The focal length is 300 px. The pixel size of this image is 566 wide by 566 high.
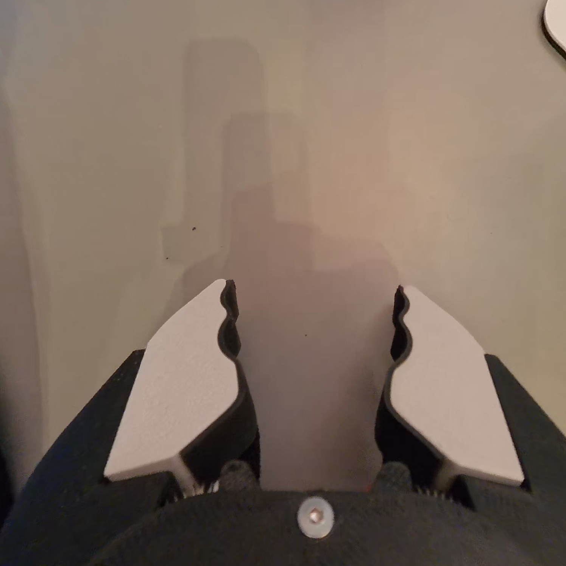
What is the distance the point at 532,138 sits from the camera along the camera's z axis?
0.505 ft

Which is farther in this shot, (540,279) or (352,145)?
(352,145)

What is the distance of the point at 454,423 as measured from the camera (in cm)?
6.2

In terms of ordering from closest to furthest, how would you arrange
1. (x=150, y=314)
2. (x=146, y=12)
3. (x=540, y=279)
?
(x=540, y=279) < (x=150, y=314) < (x=146, y=12)

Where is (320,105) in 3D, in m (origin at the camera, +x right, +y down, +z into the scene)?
(0.024, -0.103, 0.188)

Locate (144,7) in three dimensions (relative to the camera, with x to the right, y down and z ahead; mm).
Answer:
(-92, -187, 239)

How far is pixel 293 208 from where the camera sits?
0.173 m

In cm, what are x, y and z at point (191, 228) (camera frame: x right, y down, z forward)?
(-5.0, -2.9, 18.3)

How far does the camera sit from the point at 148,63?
0.736 feet

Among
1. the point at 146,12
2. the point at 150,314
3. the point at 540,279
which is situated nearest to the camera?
the point at 540,279

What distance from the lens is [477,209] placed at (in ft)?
0.493

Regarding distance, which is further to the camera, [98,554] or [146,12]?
[146,12]

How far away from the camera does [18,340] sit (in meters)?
0.186

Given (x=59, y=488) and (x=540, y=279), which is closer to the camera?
(x=59, y=488)

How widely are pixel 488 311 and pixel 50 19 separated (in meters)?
0.350

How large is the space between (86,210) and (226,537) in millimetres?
207

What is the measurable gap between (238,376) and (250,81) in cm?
19.2

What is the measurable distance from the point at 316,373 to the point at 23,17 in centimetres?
33.1

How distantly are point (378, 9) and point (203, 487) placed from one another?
0.262 m

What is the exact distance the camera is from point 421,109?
6.80 inches

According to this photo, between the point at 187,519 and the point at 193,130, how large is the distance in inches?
8.06

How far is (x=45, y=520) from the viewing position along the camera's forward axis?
0.174 feet

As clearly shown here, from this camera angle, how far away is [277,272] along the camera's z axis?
0.165m
